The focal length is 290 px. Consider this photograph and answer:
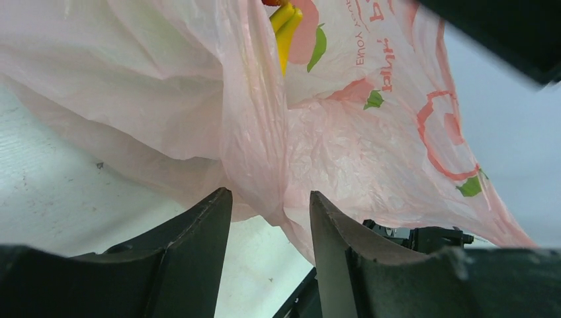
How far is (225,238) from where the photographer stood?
135 millimetres

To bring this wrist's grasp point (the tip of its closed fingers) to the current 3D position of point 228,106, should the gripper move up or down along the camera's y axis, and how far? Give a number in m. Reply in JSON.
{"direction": "up", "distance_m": 0.042}

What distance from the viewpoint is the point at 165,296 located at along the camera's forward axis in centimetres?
6.7

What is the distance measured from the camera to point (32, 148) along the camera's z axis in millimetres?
179

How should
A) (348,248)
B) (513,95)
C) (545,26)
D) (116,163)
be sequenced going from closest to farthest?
1. (348,248)
2. (545,26)
3. (116,163)
4. (513,95)

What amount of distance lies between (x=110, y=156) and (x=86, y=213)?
0.143 feet

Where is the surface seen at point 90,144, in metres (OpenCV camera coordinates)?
(-0.134, -0.013, 0.201)

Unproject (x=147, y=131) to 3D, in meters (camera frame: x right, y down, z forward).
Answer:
(-0.085, -0.020, 0.184)

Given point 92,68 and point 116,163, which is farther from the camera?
point 116,163

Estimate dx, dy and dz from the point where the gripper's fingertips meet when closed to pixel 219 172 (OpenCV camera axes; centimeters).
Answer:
(-4.7, -0.8, 9.9)

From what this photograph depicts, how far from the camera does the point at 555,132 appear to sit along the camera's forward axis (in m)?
0.517

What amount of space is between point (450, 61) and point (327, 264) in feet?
2.060

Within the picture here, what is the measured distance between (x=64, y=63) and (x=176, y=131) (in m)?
0.081

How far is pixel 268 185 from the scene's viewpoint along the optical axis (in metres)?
0.145

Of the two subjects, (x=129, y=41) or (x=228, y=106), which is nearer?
(x=228, y=106)

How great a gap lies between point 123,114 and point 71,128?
0.043 metres

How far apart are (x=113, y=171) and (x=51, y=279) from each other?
198 millimetres

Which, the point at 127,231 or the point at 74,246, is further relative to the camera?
the point at 127,231

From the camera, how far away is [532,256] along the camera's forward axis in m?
0.032

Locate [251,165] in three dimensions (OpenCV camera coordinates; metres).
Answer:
(-0.014, 0.002, 0.140)

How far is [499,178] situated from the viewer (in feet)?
1.955

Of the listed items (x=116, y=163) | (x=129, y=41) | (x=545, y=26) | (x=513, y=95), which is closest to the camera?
(x=545, y=26)

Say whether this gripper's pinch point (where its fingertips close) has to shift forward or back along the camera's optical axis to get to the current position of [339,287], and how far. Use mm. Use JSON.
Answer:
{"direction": "back", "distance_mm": 76}

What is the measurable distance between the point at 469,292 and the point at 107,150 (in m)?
0.232

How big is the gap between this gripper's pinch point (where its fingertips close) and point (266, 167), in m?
0.016

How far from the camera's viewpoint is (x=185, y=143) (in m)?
0.186

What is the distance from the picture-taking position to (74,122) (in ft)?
0.634
